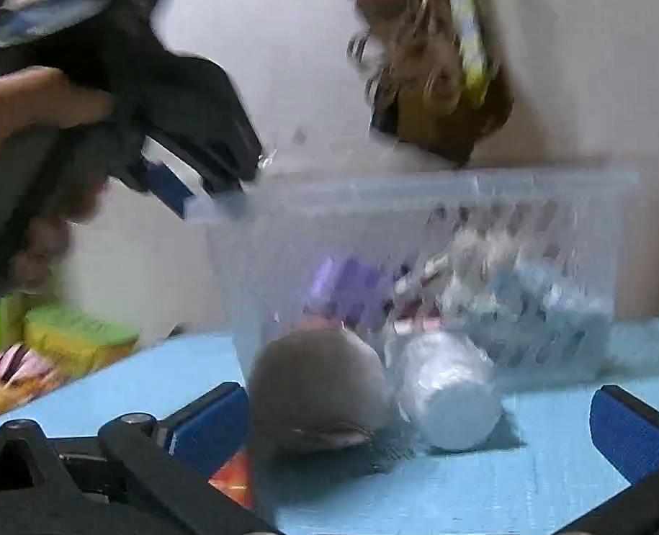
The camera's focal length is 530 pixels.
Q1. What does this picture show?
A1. A clear plastic basket of assorted items sits on a light blue surface with a rounded grey object and a whitish bottle-like object in front of it, while a hand holds a dark gripper at its rim.

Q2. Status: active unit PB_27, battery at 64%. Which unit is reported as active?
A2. The active unit is PB_27.

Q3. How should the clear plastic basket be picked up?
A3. By its rim, keeping it level.

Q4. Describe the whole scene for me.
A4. A see-through plastic basket filled with mixed items stands on a light blue surface against a pale wall. On the left, a hand holds a dark gripper tool against the basket's rim, and another gripper's black and blue jaws show at the bottom of the view. Something brown hangs on the wall above, and a green and yellow object lies off to the left.

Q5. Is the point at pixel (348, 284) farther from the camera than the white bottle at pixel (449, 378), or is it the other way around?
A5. the point at pixel (348, 284)

